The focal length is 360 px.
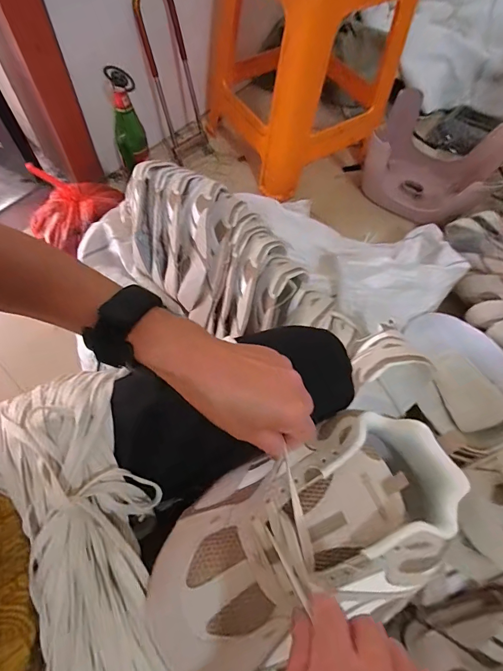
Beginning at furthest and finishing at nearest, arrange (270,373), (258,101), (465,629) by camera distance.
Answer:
(258,101)
(465,629)
(270,373)

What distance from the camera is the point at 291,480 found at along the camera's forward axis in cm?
30.6

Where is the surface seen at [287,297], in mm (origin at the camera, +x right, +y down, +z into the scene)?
(56, -65, 597)

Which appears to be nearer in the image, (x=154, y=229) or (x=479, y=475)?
(x=479, y=475)

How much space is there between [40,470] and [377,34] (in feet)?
4.330

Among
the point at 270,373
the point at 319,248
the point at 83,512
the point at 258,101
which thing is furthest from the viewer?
the point at 258,101

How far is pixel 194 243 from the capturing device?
0.612 meters

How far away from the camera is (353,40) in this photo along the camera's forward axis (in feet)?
3.249

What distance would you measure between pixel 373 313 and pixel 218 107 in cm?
75.1

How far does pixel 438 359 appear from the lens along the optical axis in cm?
72.3

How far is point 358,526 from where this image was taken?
301mm

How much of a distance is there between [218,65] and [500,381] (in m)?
1.005

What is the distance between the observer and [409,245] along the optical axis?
0.818 m

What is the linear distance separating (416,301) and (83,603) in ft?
2.254

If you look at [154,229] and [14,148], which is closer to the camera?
[154,229]

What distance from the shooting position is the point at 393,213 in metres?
0.980

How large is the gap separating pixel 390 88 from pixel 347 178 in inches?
8.81

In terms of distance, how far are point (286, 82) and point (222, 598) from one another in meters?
0.851

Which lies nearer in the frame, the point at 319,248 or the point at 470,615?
the point at 470,615

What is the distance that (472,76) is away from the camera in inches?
42.17

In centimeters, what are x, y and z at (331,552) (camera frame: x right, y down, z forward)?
(5.9, 16.2, 29.6)

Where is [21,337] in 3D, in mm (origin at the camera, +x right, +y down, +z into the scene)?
(-486, 0, 740)

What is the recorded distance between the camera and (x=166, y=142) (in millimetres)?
949
